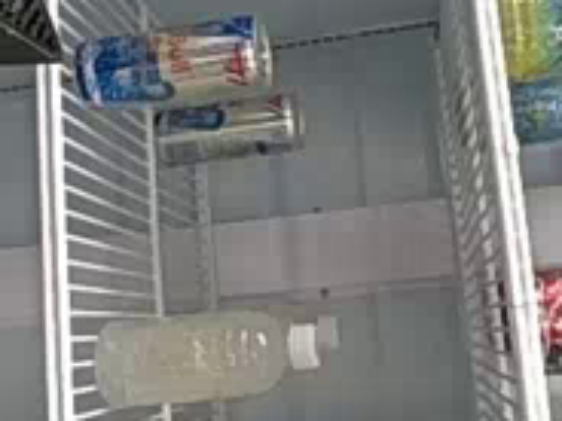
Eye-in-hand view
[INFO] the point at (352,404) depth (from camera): 28.2 in
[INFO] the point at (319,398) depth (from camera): 28.4 in
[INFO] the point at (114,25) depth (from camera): 24.4 in
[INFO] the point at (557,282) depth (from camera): 15.3 in
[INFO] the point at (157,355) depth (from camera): 18.2 in
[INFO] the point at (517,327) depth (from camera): 14.1 in
